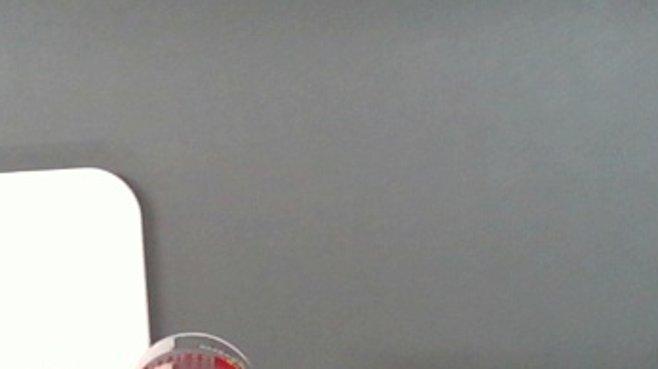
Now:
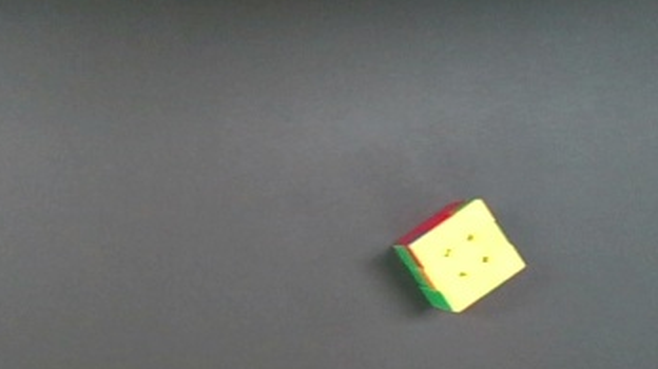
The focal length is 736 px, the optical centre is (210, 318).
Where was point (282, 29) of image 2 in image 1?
out of view
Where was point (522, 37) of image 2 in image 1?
out of view
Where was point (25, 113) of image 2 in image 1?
[420, 21]
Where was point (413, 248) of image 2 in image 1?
out of view
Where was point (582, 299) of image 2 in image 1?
out of view
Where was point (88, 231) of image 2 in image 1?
[483, 159]
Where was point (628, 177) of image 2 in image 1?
out of view
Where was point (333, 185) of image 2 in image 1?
out of view
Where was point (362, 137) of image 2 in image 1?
out of view
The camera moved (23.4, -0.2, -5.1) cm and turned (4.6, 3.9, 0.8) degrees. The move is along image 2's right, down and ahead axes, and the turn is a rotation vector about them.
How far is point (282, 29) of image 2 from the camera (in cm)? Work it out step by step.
Match in image 1: out of view, so can't triangulate
Depth ≈ 52.7 cm
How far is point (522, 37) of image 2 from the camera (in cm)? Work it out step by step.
Match in image 1: out of view, so can't triangulate
Depth ≈ 52.6 cm
